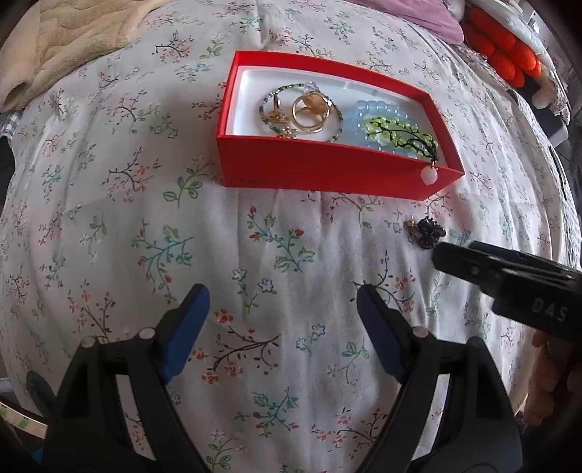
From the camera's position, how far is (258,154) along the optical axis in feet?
0.394

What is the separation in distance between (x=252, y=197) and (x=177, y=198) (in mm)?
53

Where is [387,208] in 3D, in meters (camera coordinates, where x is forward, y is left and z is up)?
(0.167, -0.086, 0.017)

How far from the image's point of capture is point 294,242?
0.149 metres

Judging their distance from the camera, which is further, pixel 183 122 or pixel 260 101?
pixel 183 122

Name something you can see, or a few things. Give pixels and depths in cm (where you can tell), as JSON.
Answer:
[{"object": "beige quilted blanket", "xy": [61, 39]}, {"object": "red box", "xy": [327, 169], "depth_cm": 13.5}, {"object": "purple cloth", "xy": [418, 14]}, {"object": "green bead bracelet", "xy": [396, 132]}, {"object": "thin beaded bracelet", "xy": [338, 123]}, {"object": "pale blue bead bracelet", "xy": [378, 108]}]

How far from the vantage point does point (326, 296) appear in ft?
0.468

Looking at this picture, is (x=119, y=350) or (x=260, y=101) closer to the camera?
(x=119, y=350)

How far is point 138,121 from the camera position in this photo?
0.527ft

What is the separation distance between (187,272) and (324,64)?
0.603ft

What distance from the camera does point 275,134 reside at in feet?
0.427

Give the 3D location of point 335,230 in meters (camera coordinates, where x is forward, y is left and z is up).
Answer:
(0.156, -0.038, 0.000)

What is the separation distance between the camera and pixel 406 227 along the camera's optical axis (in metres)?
0.164

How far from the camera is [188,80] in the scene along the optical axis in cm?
17.7

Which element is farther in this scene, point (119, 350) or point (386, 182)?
point (386, 182)

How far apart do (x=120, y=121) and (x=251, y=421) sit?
10.90 inches

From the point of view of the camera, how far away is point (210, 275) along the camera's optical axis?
0.134m

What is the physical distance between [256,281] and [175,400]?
0.104m
